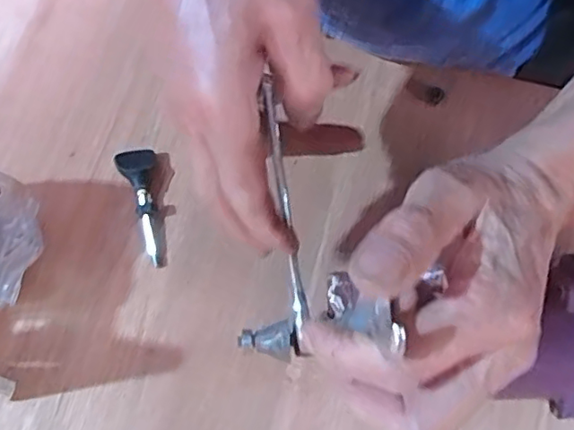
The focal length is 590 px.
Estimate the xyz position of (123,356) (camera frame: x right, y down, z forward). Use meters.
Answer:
(-0.094, 0.078, 0.335)

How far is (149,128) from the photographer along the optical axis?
374mm

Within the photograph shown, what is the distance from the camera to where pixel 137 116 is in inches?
14.81

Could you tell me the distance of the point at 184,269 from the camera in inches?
13.82

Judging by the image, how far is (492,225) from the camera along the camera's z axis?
22.7cm

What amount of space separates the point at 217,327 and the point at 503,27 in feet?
0.771

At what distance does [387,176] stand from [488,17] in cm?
10.9

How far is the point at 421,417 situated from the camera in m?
0.223

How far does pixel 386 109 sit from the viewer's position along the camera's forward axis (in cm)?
38.8

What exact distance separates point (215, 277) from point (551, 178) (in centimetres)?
18.7

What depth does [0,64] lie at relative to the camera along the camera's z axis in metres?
0.380

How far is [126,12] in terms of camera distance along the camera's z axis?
39.5 cm

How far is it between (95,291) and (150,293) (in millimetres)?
32

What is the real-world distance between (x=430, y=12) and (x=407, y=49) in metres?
0.038

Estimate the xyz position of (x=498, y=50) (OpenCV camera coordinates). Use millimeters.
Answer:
(124, -99, 352)

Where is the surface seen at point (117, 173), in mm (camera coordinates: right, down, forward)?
(-109, -28, 363)

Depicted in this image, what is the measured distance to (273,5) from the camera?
0.674 ft

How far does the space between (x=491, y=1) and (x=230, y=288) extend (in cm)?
21.5
